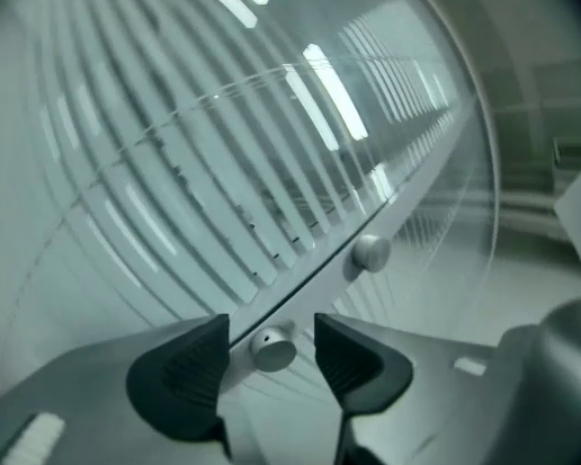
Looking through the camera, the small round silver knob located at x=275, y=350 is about nine centimetres away.
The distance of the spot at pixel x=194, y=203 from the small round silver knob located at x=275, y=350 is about eleven centimetres.
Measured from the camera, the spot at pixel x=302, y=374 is seventeen centimetres away.
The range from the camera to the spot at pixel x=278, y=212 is fourteen centimetres.
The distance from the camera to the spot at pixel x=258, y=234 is thirteen centimetres.
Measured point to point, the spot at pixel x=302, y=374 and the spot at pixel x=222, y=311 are fourteen centimetres apart.
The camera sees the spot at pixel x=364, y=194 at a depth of seventeen centimetres.
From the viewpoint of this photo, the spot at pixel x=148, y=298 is ten centimetres away.
